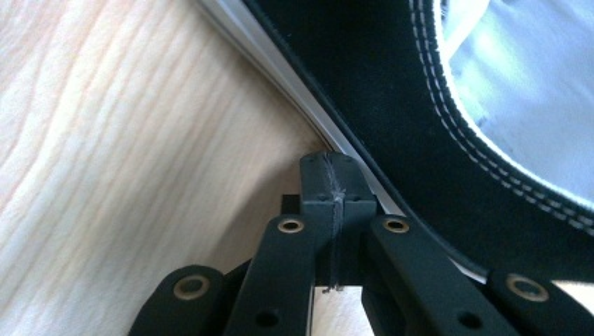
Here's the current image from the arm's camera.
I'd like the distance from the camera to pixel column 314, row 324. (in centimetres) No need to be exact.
11 cm

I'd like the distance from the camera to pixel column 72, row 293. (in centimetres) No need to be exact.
11 cm

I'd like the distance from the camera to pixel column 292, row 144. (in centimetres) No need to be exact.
12 cm

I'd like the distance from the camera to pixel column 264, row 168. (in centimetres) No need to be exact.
12 cm

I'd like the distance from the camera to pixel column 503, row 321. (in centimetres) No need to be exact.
5 cm

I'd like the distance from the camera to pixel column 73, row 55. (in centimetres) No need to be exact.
12 cm

